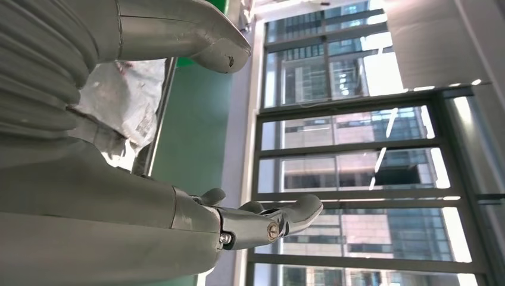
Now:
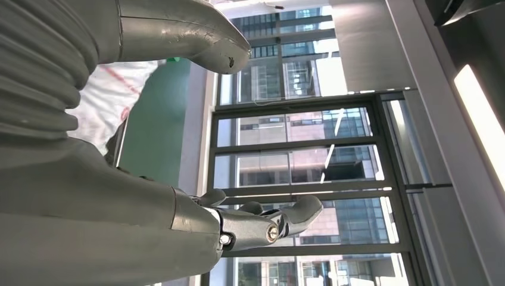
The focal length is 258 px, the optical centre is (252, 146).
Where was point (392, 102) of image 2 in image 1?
[457, 100]
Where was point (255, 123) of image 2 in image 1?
[299, 126]
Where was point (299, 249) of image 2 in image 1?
[347, 260]
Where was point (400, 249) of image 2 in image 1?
[472, 270]
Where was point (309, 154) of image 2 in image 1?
[357, 157]
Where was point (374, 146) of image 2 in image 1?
[434, 149]
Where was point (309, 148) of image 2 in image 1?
[357, 151]
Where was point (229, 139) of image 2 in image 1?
[273, 142]
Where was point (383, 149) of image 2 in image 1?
[447, 153]
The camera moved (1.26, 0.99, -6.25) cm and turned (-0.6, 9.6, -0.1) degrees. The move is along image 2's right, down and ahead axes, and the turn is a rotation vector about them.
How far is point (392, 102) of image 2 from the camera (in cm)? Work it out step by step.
In image 1: (457, 100)
Lens distortion: small
Corrected for the turn = (457, 100) rotated by (0.6, -9.6, 0.1) degrees = (395, 103)
Disparity in x = 395 - 392 = 3 px, too small to triangulate
Estimated depth ≈ 345.3 cm
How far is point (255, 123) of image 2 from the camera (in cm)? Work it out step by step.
In image 1: (299, 126)
Lens distortion: small
Corrected for the turn = (299, 126) rotated by (0.6, -9.6, 0.1) degrees = (255, 124)
Disparity in y = 124 - 123 = 1 px, too small to triangulate
Estimated depth ≈ 369.6 cm
